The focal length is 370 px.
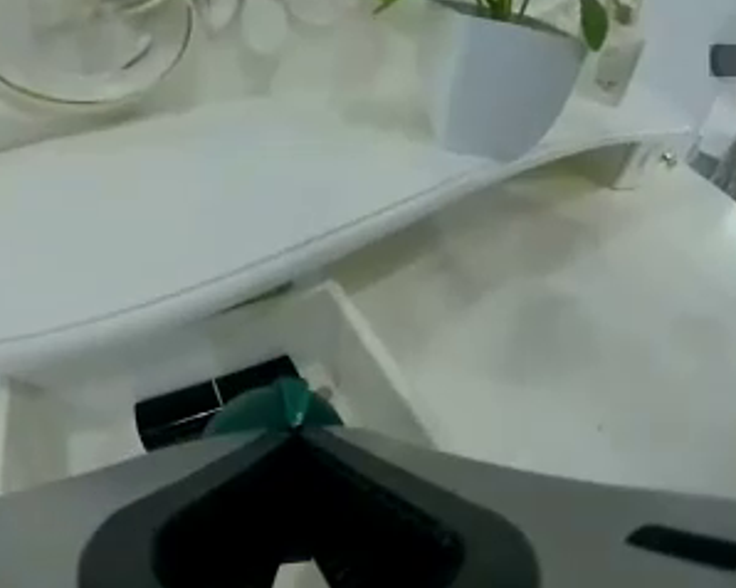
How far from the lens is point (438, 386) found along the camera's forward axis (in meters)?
0.207

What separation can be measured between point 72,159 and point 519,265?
0.300m

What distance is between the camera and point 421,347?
221 mm

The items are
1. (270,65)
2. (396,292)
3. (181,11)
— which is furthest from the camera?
(396,292)

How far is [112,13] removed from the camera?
11.4 cm

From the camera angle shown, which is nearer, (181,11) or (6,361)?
(6,361)

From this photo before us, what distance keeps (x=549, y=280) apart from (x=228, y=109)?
0.835ft

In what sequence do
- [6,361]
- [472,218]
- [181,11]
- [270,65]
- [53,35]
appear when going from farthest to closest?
[472,218] → [270,65] → [181,11] → [53,35] → [6,361]

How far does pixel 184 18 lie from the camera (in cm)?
14.0

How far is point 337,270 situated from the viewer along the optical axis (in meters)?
0.247

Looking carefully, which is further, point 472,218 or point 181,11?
point 472,218

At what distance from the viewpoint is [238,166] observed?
0.151 meters

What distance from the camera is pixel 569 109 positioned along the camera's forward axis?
286 millimetres

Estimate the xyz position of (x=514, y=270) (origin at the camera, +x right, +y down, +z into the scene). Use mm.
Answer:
(110, -16, 279)

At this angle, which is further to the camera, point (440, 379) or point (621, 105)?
point (621, 105)

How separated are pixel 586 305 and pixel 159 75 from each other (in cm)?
31.7

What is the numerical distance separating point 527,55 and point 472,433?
0.593 ft

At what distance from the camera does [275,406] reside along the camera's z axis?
11.5 cm

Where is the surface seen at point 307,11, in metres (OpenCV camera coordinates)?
(-0.029, -0.165, 0.180)

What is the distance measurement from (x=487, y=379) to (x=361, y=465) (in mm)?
143

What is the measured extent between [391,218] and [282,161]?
0.057 meters

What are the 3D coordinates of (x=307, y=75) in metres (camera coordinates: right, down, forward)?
(-0.035, -0.140, 0.212)

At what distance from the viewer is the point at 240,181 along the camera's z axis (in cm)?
14.5
